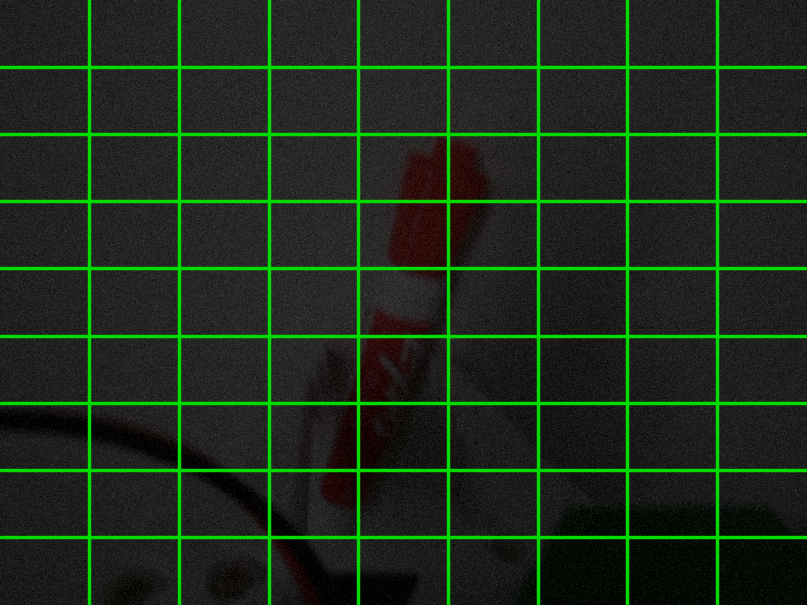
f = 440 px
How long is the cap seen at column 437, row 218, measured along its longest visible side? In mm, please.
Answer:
33 mm
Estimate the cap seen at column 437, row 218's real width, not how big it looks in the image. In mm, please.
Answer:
19 mm
